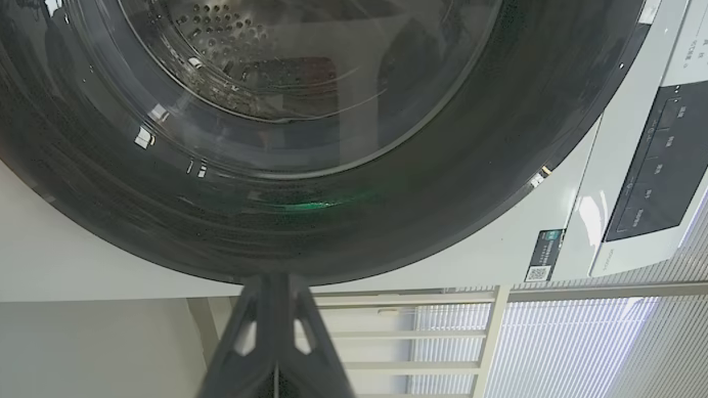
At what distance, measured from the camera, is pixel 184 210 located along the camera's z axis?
1.408 feet

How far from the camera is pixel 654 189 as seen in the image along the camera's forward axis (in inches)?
18.97

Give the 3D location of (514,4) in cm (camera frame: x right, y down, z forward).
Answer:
(10.9, -13.4, 37.4)

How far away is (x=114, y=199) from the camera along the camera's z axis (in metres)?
0.400

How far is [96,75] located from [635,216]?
49.1 cm

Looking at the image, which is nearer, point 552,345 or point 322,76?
point 322,76

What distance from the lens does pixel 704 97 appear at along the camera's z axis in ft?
1.438

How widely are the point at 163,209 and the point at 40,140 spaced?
113 mm

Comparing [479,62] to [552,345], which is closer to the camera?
[479,62]

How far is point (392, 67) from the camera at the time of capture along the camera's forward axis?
0.423 m

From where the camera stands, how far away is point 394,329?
70.99 inches

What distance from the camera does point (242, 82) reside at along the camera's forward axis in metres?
0.428

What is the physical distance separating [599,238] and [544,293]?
1515 millimetres

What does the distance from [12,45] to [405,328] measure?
1.640m

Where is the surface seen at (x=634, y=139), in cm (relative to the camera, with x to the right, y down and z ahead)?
(23.0, -4.8, 45.0)

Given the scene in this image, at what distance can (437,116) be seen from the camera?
42.7 centimetres

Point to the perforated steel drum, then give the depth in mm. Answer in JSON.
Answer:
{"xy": [224, 23], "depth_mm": 407}

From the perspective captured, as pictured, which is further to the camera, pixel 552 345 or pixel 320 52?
pixel 552 345
